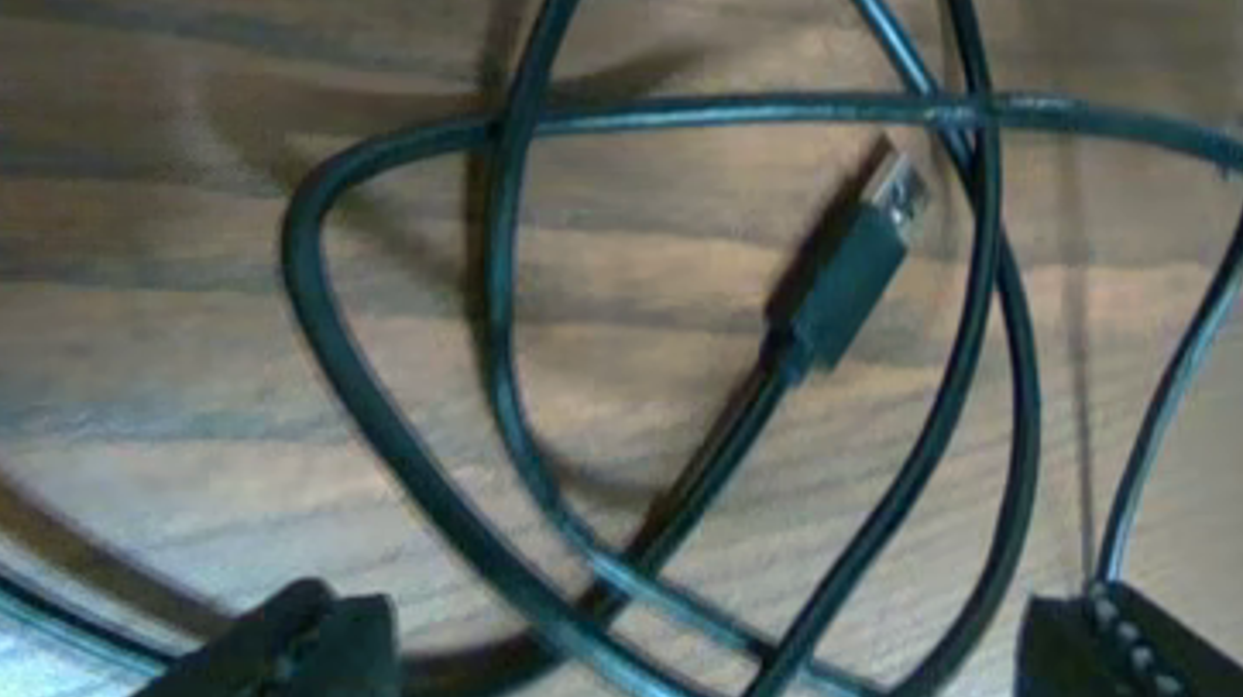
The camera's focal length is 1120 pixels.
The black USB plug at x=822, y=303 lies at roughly 7 inches from the camera.
